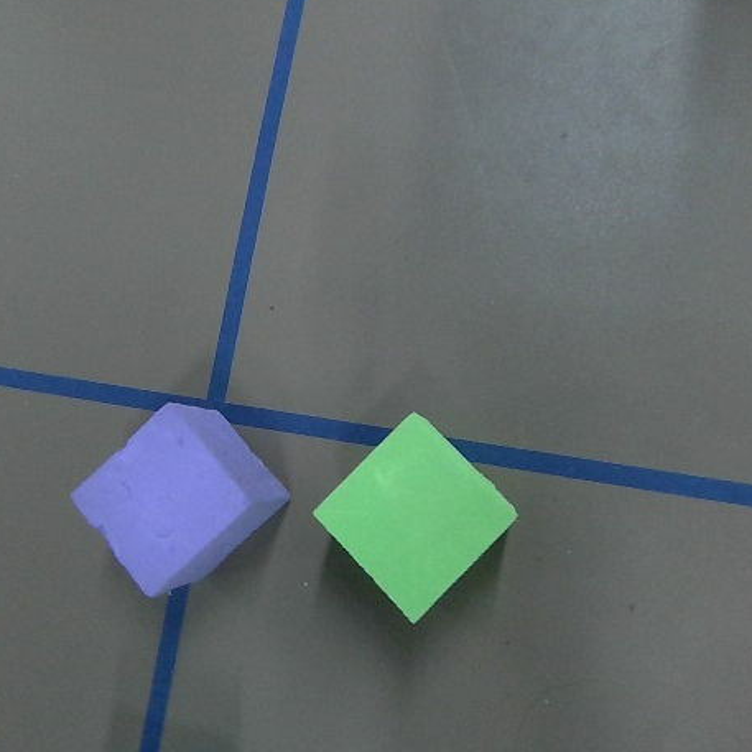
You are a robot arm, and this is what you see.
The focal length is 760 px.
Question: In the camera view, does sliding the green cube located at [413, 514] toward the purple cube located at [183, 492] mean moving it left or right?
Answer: left

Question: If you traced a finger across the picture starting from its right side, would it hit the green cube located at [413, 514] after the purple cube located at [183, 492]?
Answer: no

